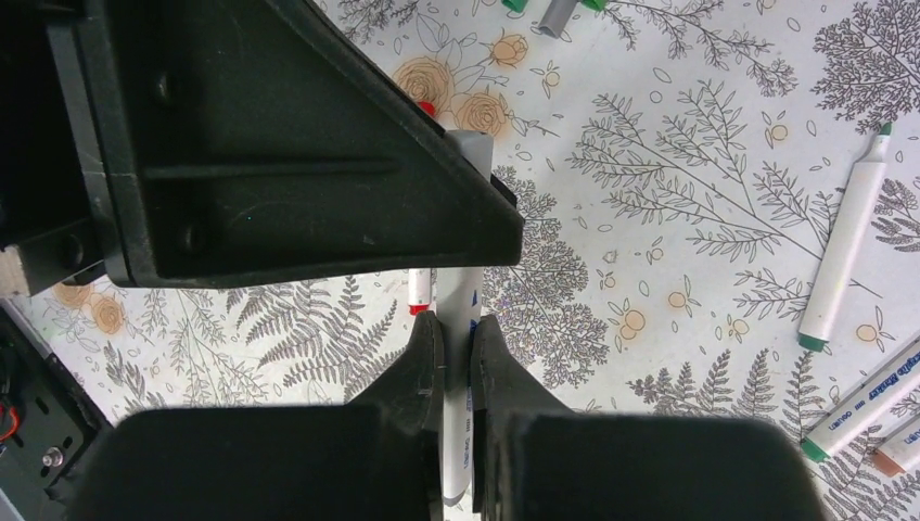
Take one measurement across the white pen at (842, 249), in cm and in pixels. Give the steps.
True size ≈ 11.1 cm
Edge pixels: (809, 349), (885, 123)
Apparent size = √((885 − 809)² + (349 − 123)²) = 238 px
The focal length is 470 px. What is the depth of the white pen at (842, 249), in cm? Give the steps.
Distance = focal length × true size ÷ apparent size = 470 × 11.1 ÷ 238 = 21.9 cm
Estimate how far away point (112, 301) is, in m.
0.34
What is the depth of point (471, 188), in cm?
10.9
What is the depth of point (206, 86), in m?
0.09
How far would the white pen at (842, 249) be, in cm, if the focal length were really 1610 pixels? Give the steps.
Distance = focal length × true size ÷ apparent size = 1610 × 11.1 ÷ 238 = 75.1 cm
